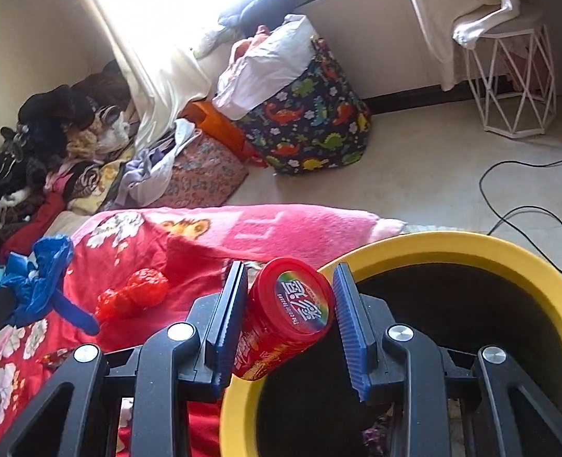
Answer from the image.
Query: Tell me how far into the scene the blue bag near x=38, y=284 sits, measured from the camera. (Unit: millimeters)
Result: 146 mm
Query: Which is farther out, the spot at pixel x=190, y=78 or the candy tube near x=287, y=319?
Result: the spot at pixel x=190, y=78
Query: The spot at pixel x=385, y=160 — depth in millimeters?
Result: 1214 mm
